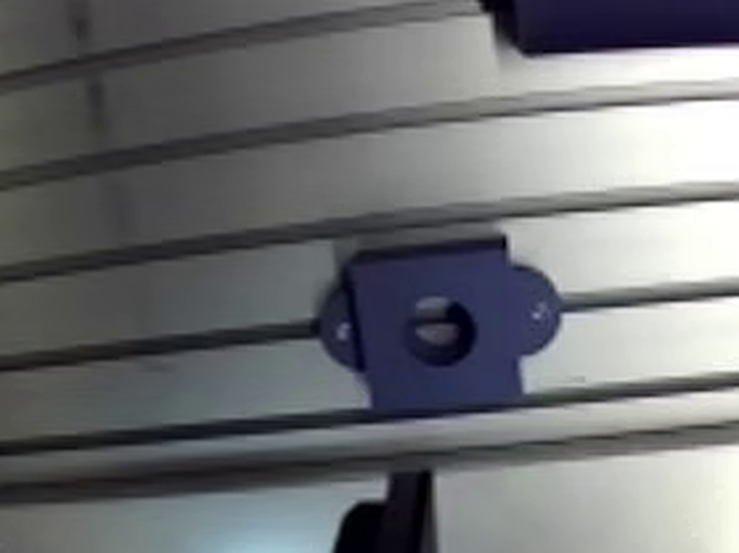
<question>which is deeper pixel (x=663, y=453) or pixel (x=515, y=6)</question>
<answer>pixel (x=663, y=453)</answer>
<question>How far apart are pixel (x=268, y=70) and pixel (x=287, y=482) in real space, point to point? I need it in millimetres. Leave out the unit.</question>
<answer>213</answer>
<question>How much is the distance from pixel (x=17, y=175) to pixel (x=62, y=361)? I need it in millimetres. Leave out the unit.</question>
<answer>104</answer>
